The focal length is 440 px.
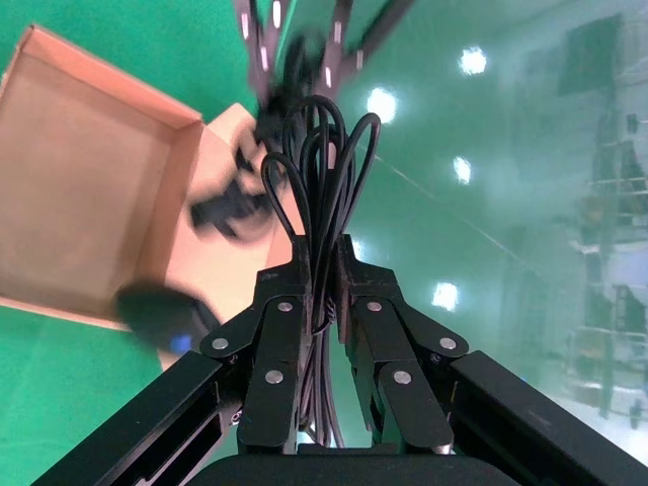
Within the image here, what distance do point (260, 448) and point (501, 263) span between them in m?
1.18

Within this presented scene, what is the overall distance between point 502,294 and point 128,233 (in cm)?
97.3

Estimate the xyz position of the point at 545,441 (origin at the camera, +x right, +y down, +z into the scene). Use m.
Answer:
(0.038, 0.034, 0.078)

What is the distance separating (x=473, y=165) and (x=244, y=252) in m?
0.71

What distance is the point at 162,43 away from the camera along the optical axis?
1.622ft

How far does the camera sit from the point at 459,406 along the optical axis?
96 millimetres

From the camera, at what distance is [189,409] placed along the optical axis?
0.09 meters

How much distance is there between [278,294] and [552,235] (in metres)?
1.48

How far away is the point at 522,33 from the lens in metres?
1.29

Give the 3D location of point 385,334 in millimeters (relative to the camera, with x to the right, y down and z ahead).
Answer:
(14, 21, 102)

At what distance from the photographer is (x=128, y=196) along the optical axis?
0.46 metres

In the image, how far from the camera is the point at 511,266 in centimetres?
119.4

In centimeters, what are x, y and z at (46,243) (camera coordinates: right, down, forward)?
(-26.5, 0.0, 40.2)

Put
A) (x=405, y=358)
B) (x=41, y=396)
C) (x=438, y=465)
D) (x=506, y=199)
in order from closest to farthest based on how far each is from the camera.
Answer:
1. (x=438, y=465)
2. (x=405, y=358)
3. (x=41, y=396)
4. (x=506, y=199)

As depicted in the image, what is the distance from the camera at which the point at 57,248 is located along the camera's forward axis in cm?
40.8

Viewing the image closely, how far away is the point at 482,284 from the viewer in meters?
1.07

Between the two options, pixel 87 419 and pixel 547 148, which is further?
pixel 547 148

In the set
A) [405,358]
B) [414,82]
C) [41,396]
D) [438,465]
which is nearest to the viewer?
[438,465]

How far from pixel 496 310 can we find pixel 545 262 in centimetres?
34.8

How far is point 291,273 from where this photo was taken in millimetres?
129

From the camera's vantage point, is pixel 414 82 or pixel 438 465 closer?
pixel 438 465

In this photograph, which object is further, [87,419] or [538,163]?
[538,163]

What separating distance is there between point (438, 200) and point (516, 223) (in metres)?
0.40
